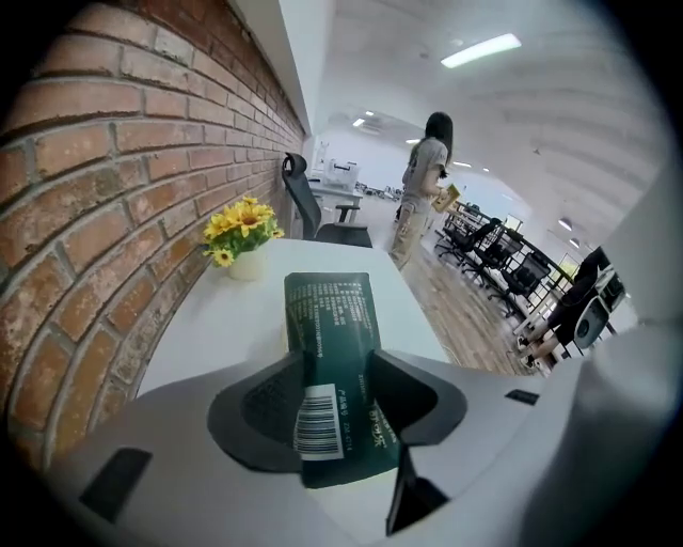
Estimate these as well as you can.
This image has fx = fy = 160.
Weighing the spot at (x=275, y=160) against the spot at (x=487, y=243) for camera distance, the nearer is the spot at (x=275, y=160).
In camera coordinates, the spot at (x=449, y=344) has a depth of 1226 mm.
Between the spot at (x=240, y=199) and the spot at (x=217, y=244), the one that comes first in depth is the spot at (x=217, y=244).
